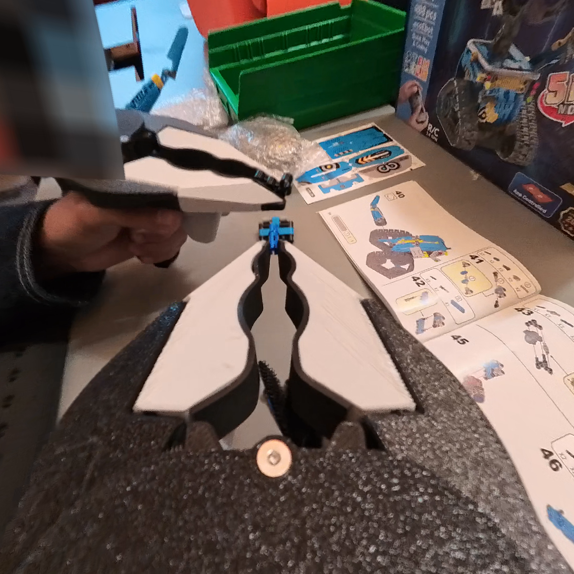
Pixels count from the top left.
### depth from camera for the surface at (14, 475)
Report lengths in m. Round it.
about 0.20 m

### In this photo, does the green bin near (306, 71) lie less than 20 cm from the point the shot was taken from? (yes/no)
no

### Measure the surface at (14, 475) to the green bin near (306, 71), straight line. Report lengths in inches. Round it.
about 20 in

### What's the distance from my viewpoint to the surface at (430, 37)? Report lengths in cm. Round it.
about 34 cm

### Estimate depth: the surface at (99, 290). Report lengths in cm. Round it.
about 31 cm

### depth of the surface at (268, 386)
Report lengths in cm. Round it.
about 24 cm

